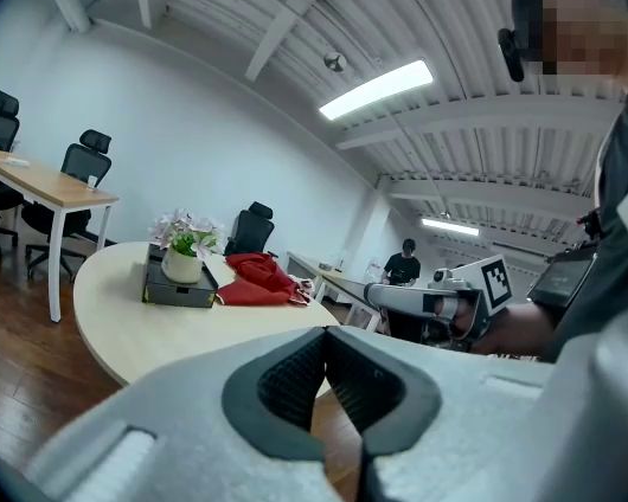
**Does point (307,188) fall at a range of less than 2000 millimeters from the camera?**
No

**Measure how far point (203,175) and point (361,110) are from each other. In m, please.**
2.313 meters

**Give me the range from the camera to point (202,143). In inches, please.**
71.9 inches

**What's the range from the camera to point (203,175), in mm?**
1962 millimeters

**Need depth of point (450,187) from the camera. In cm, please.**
258.4 centimeters

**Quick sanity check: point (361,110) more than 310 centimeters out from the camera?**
No

